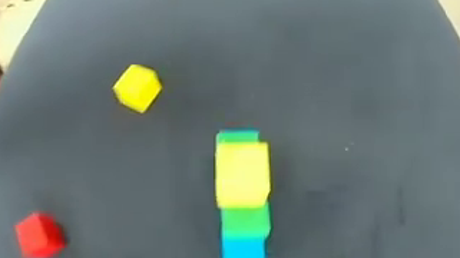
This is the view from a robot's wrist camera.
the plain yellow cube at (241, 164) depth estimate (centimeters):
17.7
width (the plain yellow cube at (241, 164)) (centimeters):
3.1
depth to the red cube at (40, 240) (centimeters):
21.3
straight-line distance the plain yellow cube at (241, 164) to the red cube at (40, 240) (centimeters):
18.6
